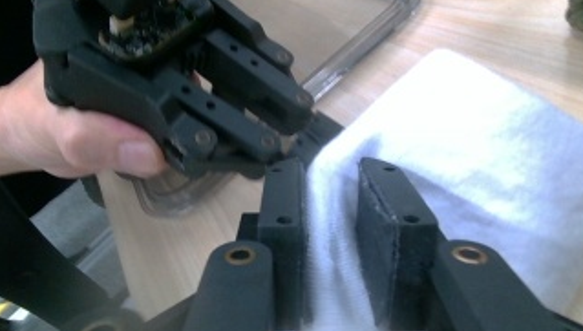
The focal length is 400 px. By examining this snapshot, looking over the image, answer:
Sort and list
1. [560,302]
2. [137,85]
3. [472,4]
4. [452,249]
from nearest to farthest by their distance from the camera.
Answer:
[452,249] → [560,302] → [137,85] → [472,4]

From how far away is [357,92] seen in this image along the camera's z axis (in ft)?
0.674

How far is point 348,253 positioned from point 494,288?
33 millimetres

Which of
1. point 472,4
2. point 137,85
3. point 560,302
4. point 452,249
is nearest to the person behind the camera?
point 452,249

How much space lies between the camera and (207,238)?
0.638 feet

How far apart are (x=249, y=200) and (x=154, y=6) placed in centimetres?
9.5

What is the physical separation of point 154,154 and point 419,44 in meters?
0.144

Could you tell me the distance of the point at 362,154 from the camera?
0.105m

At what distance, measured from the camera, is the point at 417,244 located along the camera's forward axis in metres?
0.070

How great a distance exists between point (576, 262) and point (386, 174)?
57 millimetres

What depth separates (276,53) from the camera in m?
0.170

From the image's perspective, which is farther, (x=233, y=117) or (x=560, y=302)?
(x=233, y=117)

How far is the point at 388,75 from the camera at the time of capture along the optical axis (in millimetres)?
202

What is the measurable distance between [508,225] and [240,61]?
4.47 inches

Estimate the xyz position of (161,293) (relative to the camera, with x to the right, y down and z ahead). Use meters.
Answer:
(-0.061, 0.060, 0.187)

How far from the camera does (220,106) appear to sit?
14.4 centimetres

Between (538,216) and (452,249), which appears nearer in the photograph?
(452,249)

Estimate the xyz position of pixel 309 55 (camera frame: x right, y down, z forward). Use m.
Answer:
(0.011, -0.067, 0.243)

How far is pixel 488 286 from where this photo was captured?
6.0 centimetres

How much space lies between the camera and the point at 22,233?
38.4 cm

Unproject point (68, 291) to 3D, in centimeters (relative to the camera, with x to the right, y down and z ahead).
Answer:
(-24.3, 13.7, 43.1)

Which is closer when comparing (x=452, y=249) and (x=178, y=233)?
(x=452, y=249)

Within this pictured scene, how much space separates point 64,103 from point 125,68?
0.095 feet
